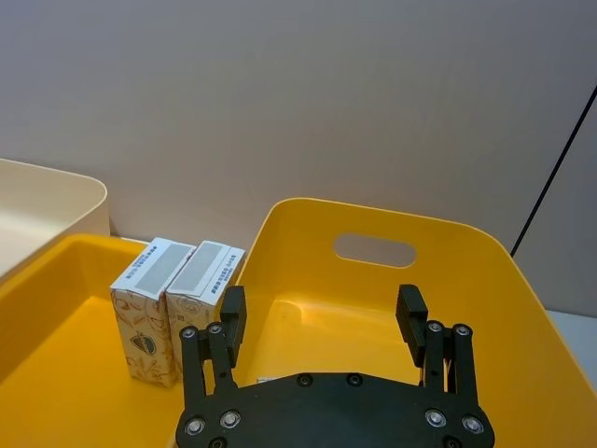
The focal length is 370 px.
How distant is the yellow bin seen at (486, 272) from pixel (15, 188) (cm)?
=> 51.2
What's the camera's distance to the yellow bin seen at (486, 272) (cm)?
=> 31.9
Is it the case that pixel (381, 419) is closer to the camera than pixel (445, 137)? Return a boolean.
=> true
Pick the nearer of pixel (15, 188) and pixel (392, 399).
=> pixel (392, 399)
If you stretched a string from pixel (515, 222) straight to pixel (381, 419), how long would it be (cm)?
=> 34.0
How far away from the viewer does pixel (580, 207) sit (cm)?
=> 35.6
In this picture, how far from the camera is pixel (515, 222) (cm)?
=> 37.5
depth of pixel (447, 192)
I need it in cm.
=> 36.8
